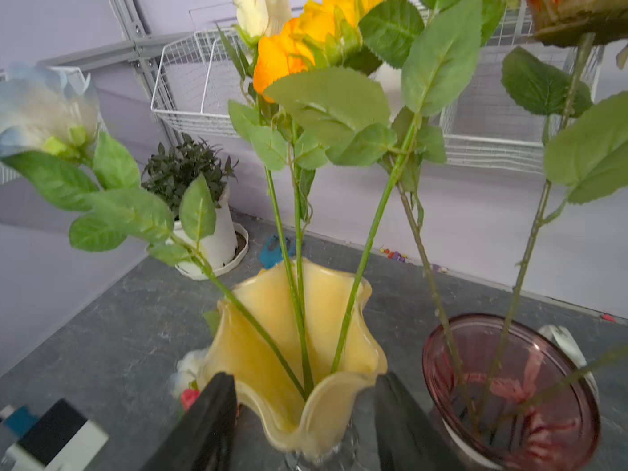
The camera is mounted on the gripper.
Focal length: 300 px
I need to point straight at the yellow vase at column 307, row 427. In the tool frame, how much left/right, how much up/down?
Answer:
0.2 centimetres right / 10.6 centimetres down.
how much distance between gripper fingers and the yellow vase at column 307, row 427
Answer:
11.8 centimetres.
